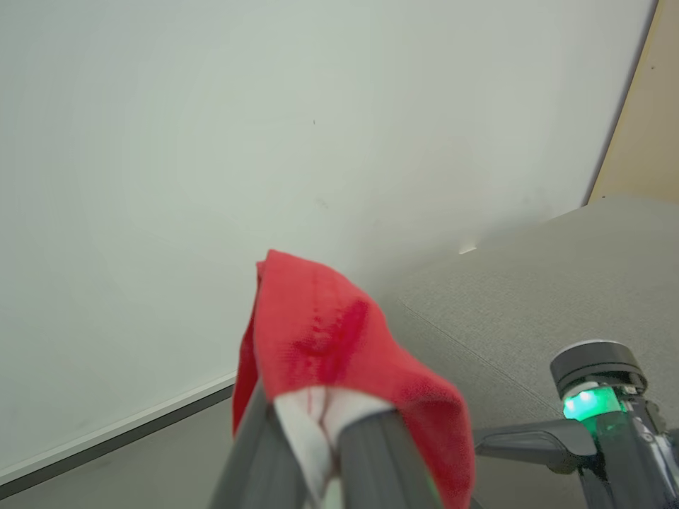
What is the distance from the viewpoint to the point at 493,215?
46.32 inches

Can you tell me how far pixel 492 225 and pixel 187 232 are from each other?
98.4 cm

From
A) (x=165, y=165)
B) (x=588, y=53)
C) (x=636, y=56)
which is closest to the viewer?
(x=165, y=165)

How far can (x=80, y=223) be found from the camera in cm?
48.8

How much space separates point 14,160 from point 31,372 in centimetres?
34.2

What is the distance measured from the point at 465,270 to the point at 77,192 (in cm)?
69.9

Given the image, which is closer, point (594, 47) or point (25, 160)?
point (25, 160)

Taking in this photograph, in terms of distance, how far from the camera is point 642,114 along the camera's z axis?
1193 millimetres

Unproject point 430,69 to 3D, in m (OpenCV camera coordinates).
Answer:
(0.197, -0.403, 0.781)

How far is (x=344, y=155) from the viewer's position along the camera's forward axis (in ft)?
2.405

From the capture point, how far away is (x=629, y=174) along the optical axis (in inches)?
49.42

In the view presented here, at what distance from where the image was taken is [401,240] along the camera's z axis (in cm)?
94.7

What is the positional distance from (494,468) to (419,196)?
24.66 inches

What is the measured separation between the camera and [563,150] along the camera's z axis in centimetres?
128.3

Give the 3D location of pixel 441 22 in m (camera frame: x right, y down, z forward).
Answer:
(0.213, -0.487, 0.750)

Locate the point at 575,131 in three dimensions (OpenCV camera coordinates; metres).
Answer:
(0.828, -0.432, 1.278)

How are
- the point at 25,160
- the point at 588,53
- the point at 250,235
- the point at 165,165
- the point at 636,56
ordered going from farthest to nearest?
the point at 636,56, the point at 588,53, the point at 250,235, the point at 165,165, the point at 25,160

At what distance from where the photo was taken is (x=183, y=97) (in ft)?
1.700

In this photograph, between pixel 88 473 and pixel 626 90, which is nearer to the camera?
pixel 88 473

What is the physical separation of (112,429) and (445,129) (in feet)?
3.273

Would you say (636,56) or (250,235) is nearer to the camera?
(250,235)

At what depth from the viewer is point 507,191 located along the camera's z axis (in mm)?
1166

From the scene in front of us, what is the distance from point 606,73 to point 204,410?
1.648 meters
